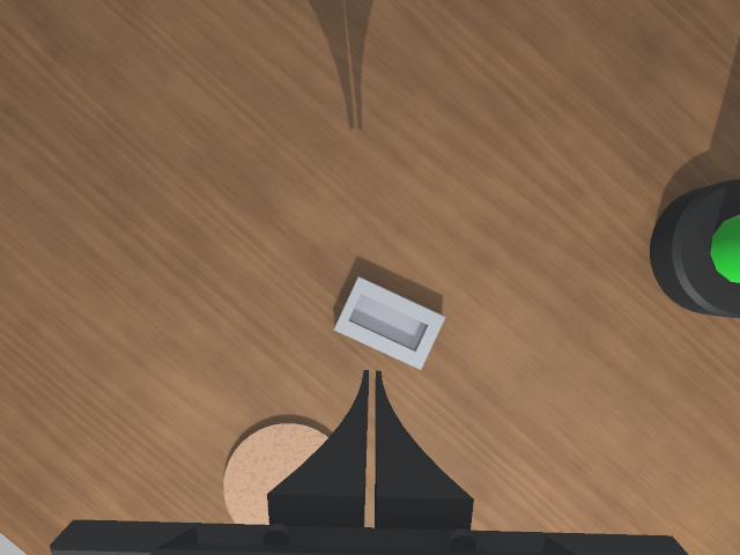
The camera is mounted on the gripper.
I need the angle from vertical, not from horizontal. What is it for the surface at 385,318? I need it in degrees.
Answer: 90°
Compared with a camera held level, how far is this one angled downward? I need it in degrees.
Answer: 89°
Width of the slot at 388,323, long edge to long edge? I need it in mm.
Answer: 19 mm
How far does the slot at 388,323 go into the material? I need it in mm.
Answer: 7 mm
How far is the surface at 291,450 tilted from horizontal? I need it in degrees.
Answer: 0°
